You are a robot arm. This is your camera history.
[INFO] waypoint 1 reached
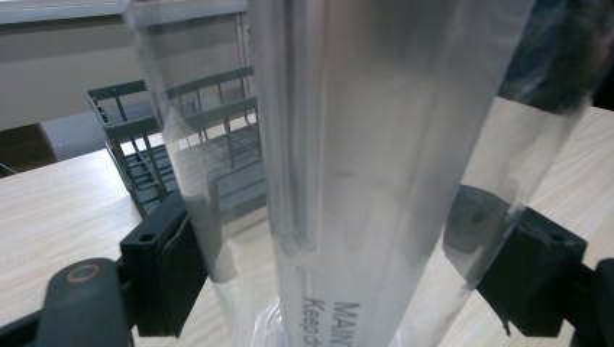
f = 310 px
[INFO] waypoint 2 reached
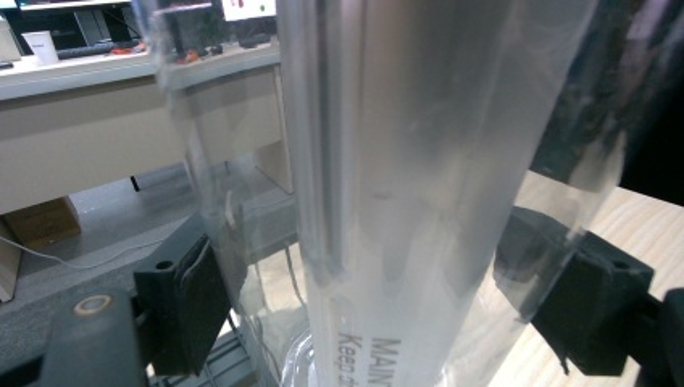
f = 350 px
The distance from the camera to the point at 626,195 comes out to 0.459 metres.
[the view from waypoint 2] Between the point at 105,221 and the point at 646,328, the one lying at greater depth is the point at 105,221.
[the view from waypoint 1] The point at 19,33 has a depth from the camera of 1.102 metres.
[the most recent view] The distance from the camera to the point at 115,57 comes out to 1.200 metres.
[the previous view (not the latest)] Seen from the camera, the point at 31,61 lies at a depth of 1.152 metres.
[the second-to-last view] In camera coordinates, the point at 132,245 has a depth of 0.062 metres.
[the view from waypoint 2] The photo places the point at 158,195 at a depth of 1.847 metres.
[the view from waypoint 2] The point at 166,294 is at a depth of 0.064 metres.
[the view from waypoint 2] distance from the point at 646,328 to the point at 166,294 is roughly 0.088 metres
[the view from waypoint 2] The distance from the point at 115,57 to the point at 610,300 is 1.490 metres.
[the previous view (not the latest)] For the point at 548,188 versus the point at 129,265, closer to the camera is the point at 129,265.
